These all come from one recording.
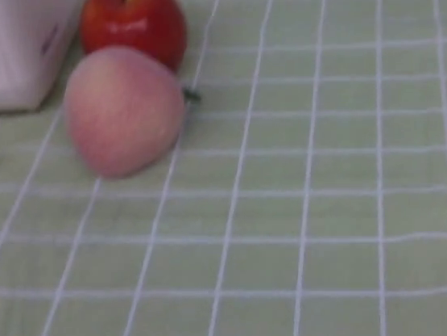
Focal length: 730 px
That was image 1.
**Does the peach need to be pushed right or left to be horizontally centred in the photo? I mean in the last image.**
right

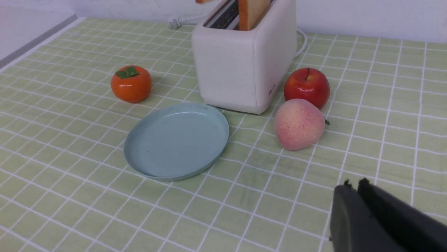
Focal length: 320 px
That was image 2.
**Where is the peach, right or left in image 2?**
right

